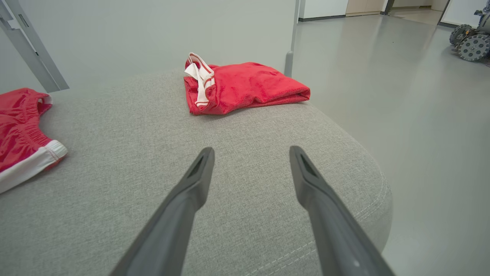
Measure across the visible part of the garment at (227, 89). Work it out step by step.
Actual span: about 21.2 cm
Edge pixels: (184, 82), (302, 101)
Span in the image = sqrt((302 - 184)^2 + (101 - 82)^2) = 120 px
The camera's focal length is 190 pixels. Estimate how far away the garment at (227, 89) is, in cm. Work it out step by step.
Distance = focal length * actual span / span in the image = 190 * 21.2 / 120 = 33.6 cm
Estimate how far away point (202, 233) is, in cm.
17.4
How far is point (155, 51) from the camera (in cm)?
72.5
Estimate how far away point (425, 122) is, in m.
0.990
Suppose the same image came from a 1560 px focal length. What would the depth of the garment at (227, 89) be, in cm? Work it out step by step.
Distance = focal length * actual span / span in the image = 1560 * 21.2 / 120 = 275.6 cm
